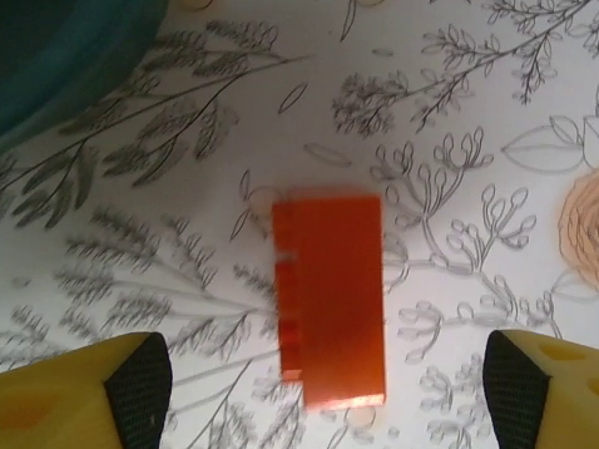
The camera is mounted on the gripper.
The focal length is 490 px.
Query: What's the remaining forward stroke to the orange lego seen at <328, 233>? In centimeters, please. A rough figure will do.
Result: around 2 cm
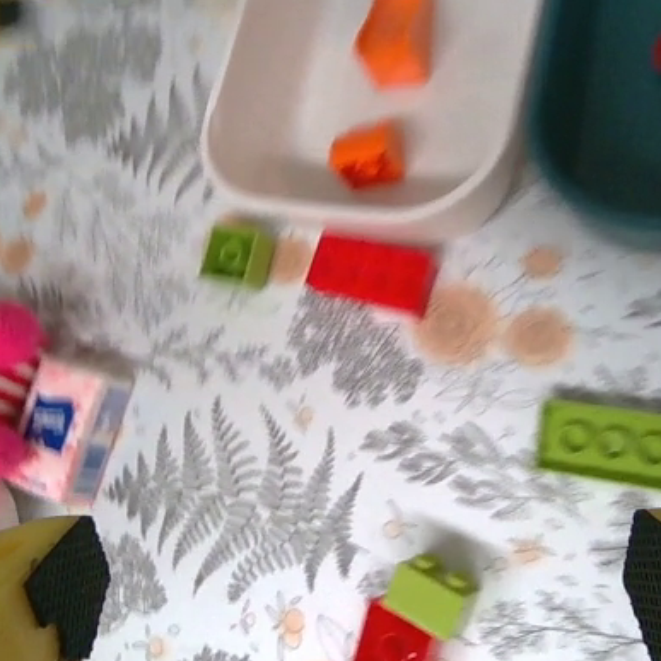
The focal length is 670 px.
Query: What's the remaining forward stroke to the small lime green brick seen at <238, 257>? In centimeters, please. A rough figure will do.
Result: around 28 cm
